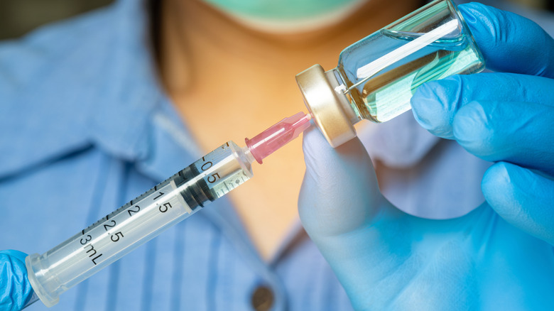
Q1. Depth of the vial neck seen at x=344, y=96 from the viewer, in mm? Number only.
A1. 173

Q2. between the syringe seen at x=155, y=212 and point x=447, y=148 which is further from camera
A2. point x=447, y=148

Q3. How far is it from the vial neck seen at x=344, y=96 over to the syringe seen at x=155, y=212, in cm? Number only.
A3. 6.0

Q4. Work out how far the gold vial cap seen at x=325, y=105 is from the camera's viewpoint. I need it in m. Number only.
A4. 0.167

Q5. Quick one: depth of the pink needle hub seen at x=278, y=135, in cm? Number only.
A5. 18.2

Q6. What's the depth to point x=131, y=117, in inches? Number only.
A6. 9.7

